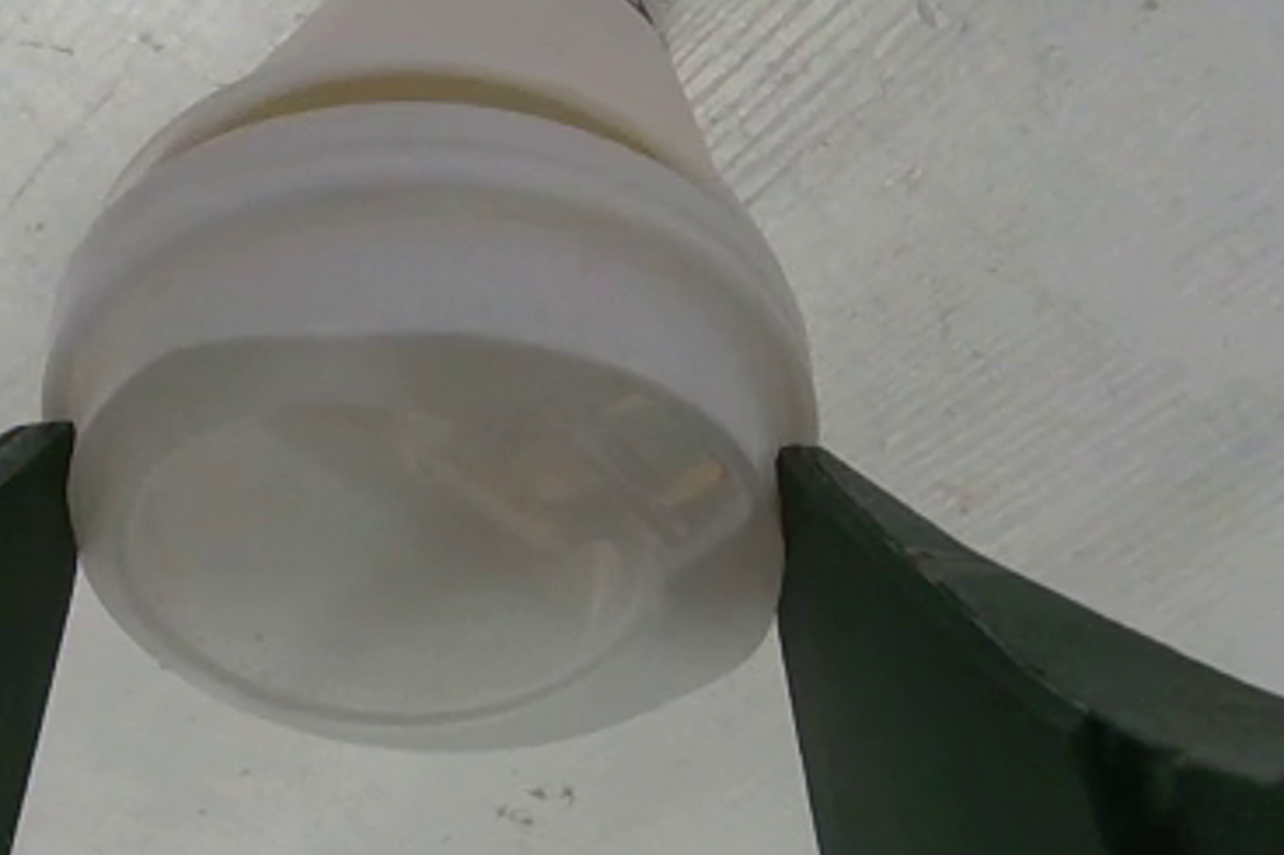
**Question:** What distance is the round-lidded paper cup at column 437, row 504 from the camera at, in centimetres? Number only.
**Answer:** 14.0

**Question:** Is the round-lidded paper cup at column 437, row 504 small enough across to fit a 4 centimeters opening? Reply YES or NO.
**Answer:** NO

